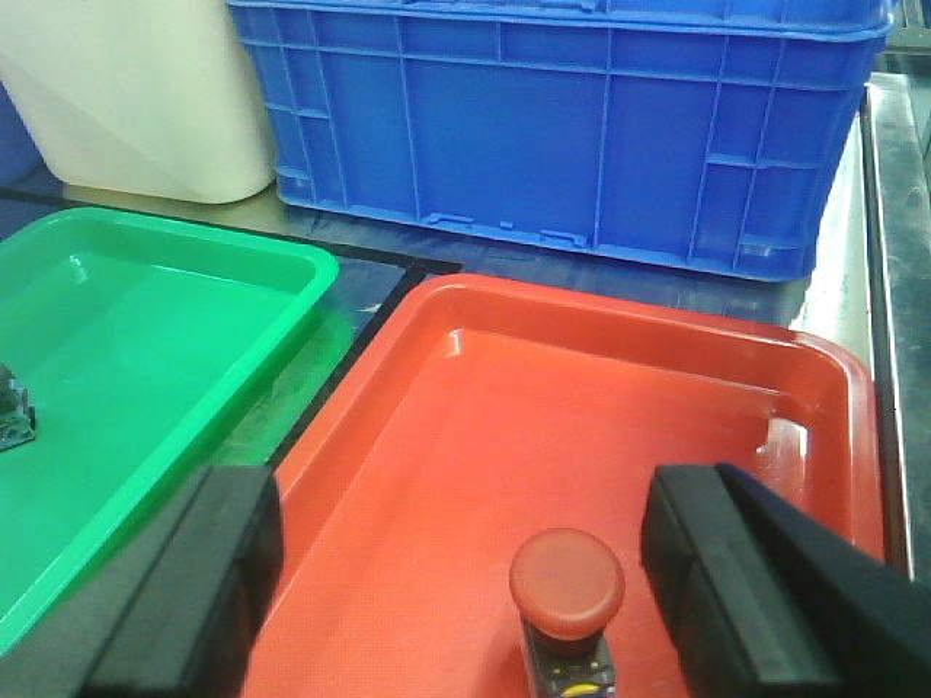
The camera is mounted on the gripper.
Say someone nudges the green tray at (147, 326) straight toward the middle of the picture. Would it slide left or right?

right

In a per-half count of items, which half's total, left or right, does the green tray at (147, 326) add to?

left

